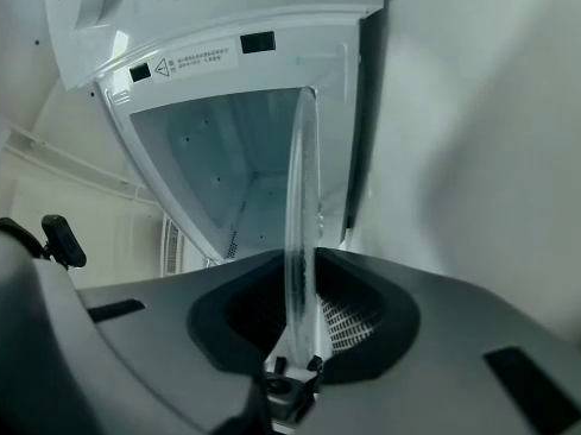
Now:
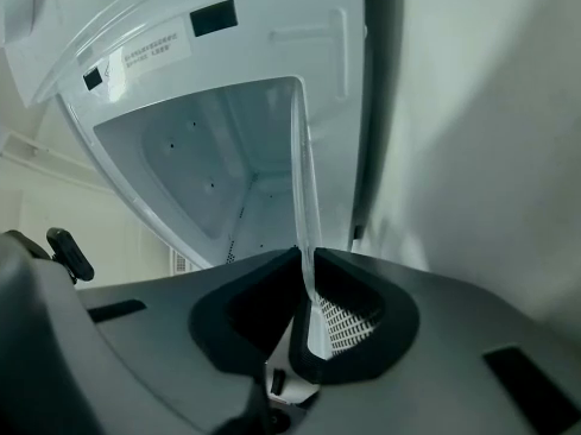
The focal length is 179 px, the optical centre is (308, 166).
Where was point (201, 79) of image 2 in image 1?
[243, 84]
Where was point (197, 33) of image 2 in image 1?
[245, 51]
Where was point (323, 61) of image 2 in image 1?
[330, 78]
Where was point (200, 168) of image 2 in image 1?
[209, 162]
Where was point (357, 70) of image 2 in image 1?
[352, 86]
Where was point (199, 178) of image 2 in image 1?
[208, 171]
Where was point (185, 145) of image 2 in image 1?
[198, 140]
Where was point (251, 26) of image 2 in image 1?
[284, 52]
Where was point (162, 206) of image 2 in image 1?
[179, 190]
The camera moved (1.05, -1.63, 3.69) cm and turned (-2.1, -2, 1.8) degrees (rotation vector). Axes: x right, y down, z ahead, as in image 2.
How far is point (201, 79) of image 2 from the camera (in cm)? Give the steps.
Match in image 1: (243, 84)
Lens distortion: too large to triangulate
Estimated depth: about 7.7 cm
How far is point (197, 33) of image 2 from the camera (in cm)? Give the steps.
Match in image 1: (245, 51)
Lens distortion: too large to triangulate
Estimated depth: about 6.3 cm
